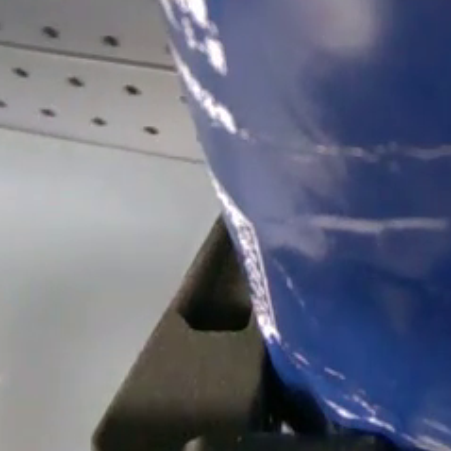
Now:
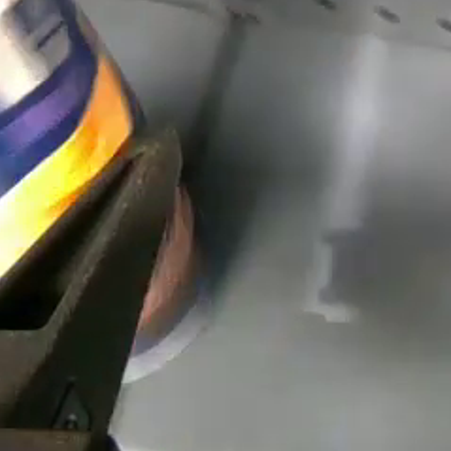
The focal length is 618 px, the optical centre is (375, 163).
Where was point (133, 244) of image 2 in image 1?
on the gripper
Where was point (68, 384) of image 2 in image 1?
on the gripper
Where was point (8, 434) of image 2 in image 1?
on the gripper
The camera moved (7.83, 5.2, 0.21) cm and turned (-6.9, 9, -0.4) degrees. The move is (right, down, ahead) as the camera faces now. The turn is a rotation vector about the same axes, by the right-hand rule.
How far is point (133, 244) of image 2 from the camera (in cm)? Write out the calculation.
In image 1: it moves with the camera, so can't triangulate
Depth by eye ~ 9.7 cm
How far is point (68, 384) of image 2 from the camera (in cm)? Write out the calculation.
In image 1: it moves with the camera, so can't triangulate
Depth by eye ~ 7.7 cm
